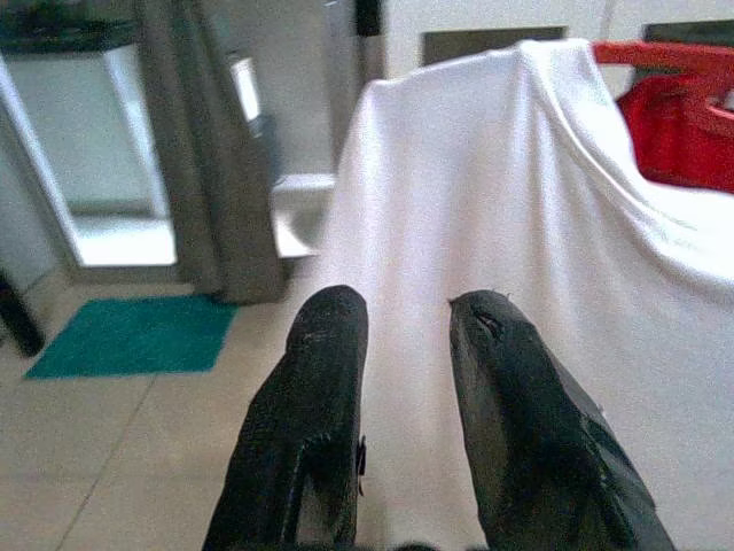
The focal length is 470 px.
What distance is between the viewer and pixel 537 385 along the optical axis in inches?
2.62

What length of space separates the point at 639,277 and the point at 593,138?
80 millimetres

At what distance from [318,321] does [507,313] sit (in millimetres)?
33

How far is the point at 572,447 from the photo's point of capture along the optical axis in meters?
0.059

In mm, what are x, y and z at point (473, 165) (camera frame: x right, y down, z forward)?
(61, -66, 281)

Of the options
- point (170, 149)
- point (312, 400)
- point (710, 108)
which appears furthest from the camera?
point (170, 149)

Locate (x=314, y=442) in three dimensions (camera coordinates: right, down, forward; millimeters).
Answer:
(-7, 22, 60)

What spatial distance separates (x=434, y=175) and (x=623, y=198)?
0.346 feet

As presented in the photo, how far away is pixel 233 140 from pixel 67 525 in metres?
0.846

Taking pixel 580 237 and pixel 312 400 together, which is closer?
pixel 312 400

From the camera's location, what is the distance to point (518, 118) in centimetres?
27.0

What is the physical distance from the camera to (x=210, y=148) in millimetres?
1069

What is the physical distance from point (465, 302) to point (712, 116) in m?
0.418

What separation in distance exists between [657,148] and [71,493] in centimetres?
112.7

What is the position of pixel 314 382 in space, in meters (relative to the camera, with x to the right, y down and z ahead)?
(-0.008, 0.015, 0.067)

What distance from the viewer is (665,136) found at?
40.8 centimetres

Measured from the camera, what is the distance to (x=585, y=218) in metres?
0.254

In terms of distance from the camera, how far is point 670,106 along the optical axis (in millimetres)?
400

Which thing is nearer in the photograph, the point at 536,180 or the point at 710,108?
the point at 536,180

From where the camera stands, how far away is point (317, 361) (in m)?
0.071

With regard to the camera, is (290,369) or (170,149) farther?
(170,149)

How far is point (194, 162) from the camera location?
3.528 feet

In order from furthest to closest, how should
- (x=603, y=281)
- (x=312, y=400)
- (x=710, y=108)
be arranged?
1. (x=710, y=108)
2. (x=603, y=281)
3. (x=312, y=400)
